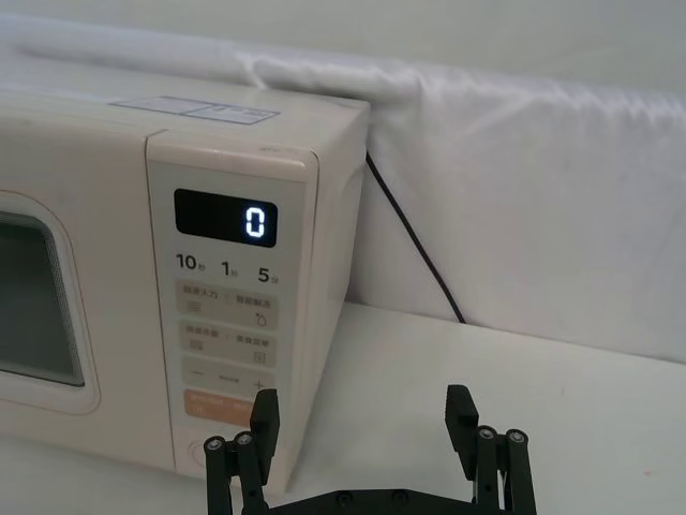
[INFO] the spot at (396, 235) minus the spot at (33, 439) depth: 7.9in
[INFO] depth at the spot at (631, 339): 20.4in
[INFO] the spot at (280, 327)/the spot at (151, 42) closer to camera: The spot at (280, 327)
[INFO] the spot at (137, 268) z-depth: 9.1in
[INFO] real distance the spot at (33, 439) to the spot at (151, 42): 15.9in
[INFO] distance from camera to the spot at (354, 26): 20.5in
